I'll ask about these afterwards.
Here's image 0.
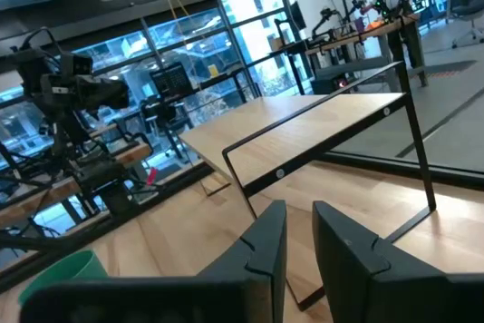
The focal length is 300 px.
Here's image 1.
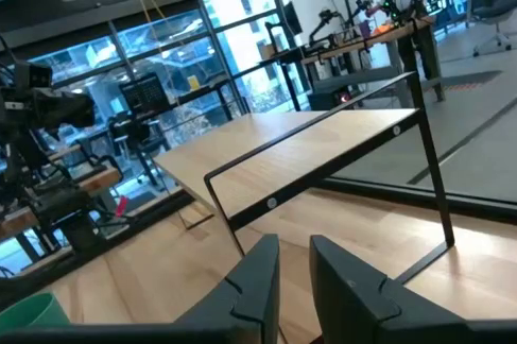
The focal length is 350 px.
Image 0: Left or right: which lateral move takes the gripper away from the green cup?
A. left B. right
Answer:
B
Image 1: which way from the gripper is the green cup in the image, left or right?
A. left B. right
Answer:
A
